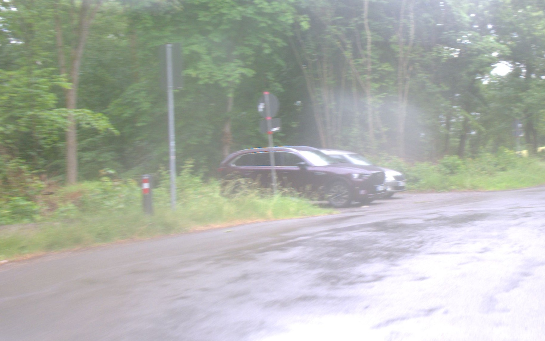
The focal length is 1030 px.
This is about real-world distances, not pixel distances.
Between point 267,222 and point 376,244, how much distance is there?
5.69m

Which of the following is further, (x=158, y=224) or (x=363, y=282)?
(x=158, y=224)

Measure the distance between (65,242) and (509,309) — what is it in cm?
754

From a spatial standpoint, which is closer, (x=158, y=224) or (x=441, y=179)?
(x=158, y=224)

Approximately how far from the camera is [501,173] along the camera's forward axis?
42.4 metres

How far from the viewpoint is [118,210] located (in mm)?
17907

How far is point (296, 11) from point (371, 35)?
9.80 m

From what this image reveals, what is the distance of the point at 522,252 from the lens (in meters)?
13.9

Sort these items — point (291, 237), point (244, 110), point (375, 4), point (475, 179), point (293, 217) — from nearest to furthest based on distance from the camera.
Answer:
point (291, 237), point (293, 217), point (475, 179), point (375, 4), point (244, 110)

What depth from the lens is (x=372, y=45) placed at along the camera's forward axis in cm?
5071

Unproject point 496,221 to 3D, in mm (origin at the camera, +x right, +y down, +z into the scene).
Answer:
(4092, 926, 18844)

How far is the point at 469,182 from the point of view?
121 feet

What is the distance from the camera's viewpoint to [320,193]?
2424cm

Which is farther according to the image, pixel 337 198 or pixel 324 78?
pixel 324 78

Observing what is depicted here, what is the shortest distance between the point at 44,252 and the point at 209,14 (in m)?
28.9

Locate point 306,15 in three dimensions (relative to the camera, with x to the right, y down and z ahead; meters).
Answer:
(1.45, -6.46, 43.24)

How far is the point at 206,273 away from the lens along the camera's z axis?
12.0 meters

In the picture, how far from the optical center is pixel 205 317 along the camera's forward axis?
910cm

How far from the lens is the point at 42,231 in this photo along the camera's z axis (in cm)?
1532

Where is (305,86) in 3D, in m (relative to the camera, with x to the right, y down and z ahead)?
(1.86, -4.73, 58.42)

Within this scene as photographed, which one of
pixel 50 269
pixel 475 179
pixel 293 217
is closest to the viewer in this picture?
pixel 50 269

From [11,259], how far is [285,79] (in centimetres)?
4094

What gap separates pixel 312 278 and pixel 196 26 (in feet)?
107
